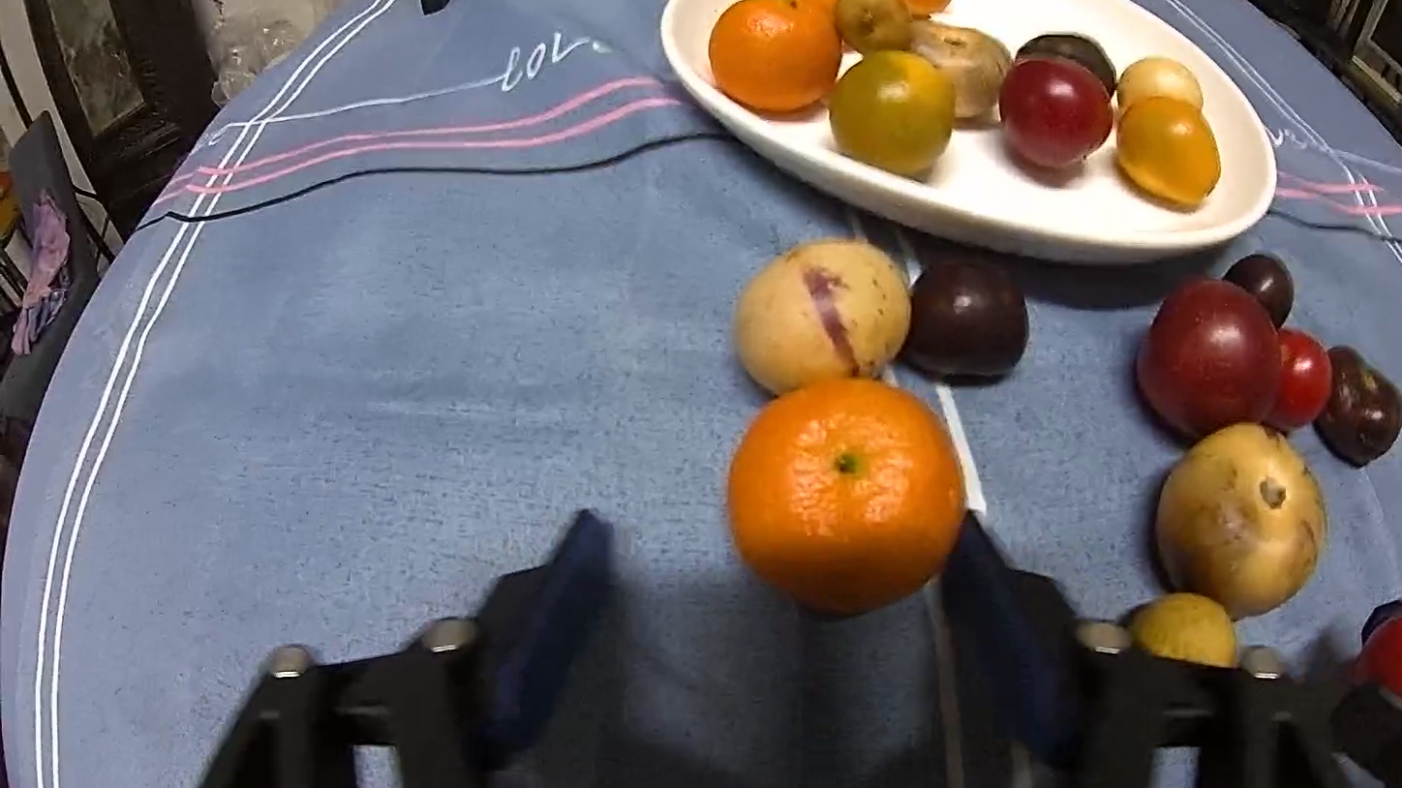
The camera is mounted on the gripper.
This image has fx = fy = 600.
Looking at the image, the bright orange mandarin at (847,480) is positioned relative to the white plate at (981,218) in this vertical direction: down.
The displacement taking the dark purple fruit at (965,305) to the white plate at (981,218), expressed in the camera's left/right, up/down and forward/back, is 5 mm right, 21 mm up and 0 mm back.
